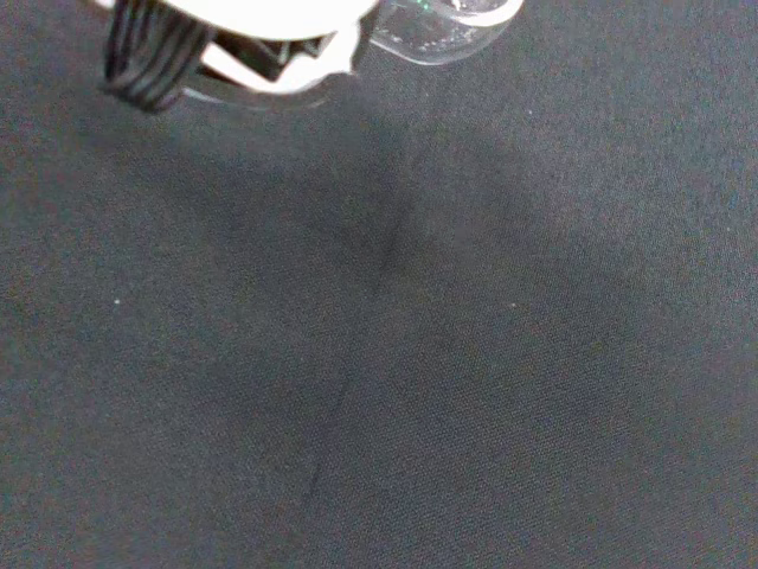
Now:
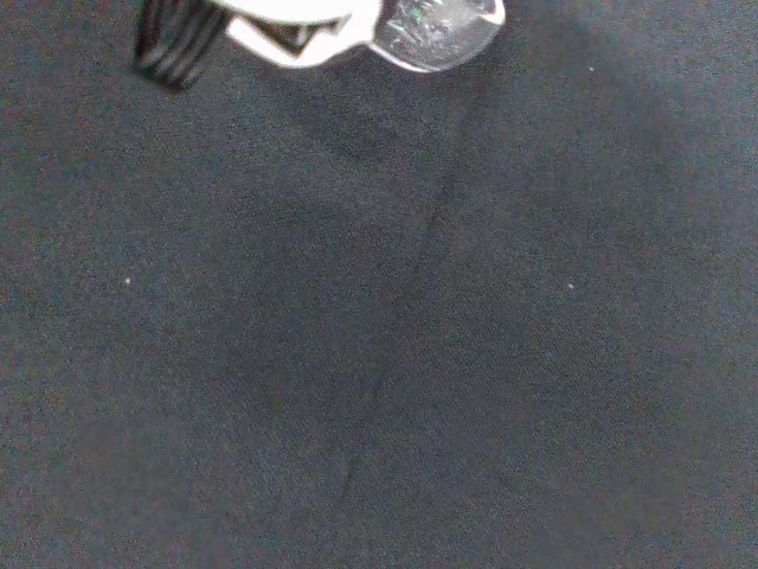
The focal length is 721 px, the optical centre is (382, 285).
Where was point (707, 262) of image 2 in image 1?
[634, 283]
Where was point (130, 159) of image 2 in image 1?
[119, 192]
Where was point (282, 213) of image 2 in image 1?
[255, 241]
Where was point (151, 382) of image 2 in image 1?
[137, 392]
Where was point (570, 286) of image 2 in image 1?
[512, 305]
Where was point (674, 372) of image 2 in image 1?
[605, 381]
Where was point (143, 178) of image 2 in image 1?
[131, 209]
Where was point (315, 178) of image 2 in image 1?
[285, 209]
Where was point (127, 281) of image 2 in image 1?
[116, 302]
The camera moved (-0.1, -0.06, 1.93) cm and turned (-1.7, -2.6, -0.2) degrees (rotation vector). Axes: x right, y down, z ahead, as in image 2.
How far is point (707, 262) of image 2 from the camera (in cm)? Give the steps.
Match in image 1: (634, 283)
Lens distortion: small
Corrected for the turn = (634, 283) rotated by (1.7, 2.6, 0.2) degrees = (672, 262)
Parallax in x = 672 - 707 = -35 px
Pixels from centre = 672 - 382 = 290 px
Depth = (focal length * move right - pixels from centre * move ahead) / parallax = (721 * (-0.1) - 290 * 1.93) / (-35) = (-72.1 - 559.7) / (-35) = -631.8 / (-35) = 18.1 cm
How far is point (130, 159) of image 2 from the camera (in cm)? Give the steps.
Match in image 1: (119, 192)
Lens distortion: small
Corrected for the turn = (119, 192) rotated by (1.7, 2.6, 0.2) degrees = (155, 171)
Parallax in x = 155 - 130 = 25 px
Pixels from centre = 155 - 382 = -227 px
Depth = (focal length * move right - pixels from centre * move ahead) / parallax = (721 * (-0.1) - (-227) * 1.93) / 25 = (-72.1 - (-438.11)) / 25 = 366.01 / 25 = 14.6 cm
